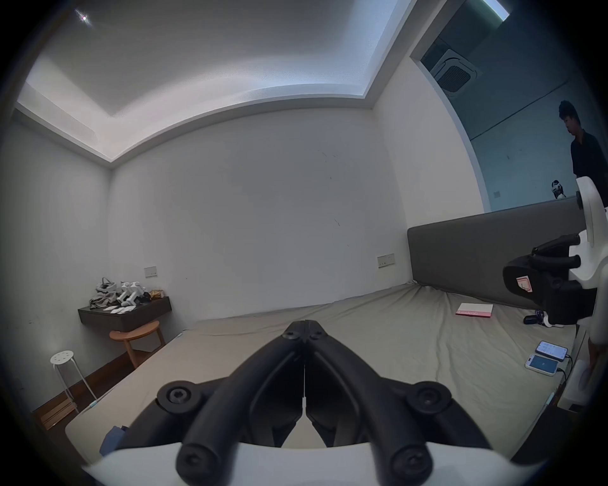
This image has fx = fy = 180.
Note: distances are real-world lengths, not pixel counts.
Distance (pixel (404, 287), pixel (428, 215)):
0.63 m
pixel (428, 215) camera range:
1.20 m
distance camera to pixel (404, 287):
1.35 m
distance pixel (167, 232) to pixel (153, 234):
0.18 m
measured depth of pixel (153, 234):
1.32 m
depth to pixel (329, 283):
1.43 m
